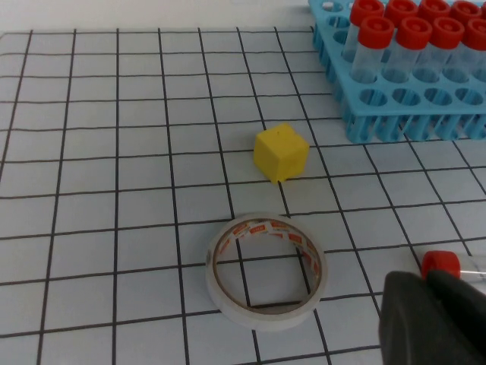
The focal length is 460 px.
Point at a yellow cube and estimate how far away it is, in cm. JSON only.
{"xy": [281, 151], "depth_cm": 41.0}
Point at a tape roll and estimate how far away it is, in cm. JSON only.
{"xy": [262, 223], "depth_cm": 38.4}
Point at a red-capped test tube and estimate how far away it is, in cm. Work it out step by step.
Location: (414, 32)
Edges: (393, 44), (418, 55)
Size in pixels = √((418 - 393)² + (55 - 44)²) = 27 px
Real size ≈ 2.5 cm
Depth = focal length × real size / size in pixels = 460 × 2.5 / 27 = 42.6 cm
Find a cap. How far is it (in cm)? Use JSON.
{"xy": [436, 260], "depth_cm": 36.9}
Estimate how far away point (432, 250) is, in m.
0.40
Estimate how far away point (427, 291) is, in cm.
10.0
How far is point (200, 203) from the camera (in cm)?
41.0
